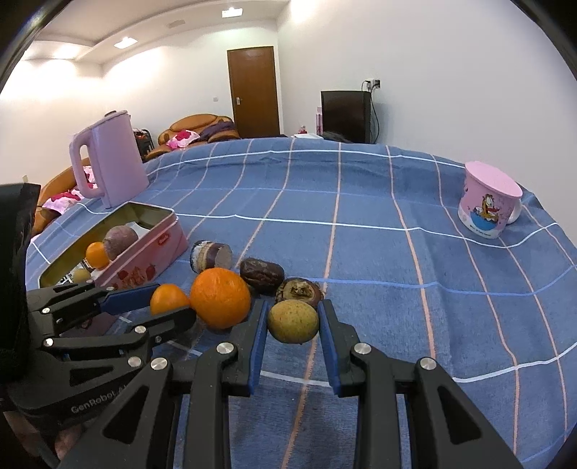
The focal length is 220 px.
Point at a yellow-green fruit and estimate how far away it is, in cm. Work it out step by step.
Position in the image: (293, 321)
Edges: (293, 299), (293, 343)
Size in the image = 343 - 299 = 44 px
Actual size: about 2.2 cm
Depth = focal length * actual size / size in the image = 220 * 2.2 / 44 = 11.0 cm
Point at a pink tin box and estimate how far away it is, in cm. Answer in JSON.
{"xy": [161, 243], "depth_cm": 20.7}
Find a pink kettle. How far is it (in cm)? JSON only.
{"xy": [117, 165], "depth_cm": 36.0}
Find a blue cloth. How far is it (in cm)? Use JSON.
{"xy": [357, 219], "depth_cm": 26.8}
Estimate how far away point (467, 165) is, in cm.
22.9
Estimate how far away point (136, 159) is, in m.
0.403
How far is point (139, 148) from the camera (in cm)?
286.2
